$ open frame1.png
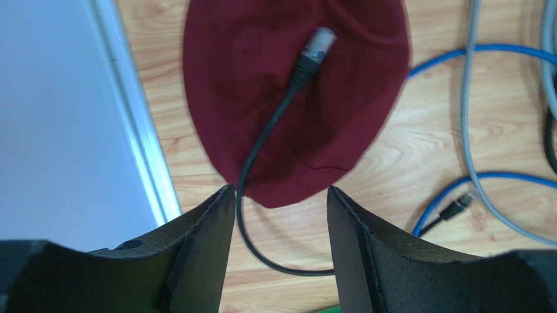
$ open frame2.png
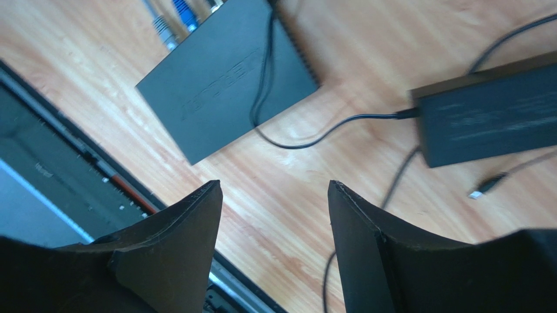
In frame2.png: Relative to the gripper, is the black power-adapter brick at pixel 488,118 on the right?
Yep.
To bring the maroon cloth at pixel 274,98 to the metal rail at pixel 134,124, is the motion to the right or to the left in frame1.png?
Left.
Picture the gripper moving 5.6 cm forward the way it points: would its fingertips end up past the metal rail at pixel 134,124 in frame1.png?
Nope.
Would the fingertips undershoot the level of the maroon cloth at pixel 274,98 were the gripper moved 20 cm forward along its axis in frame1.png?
Nope.
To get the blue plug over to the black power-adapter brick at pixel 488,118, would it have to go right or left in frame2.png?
Right.
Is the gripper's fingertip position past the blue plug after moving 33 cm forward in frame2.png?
Yep.
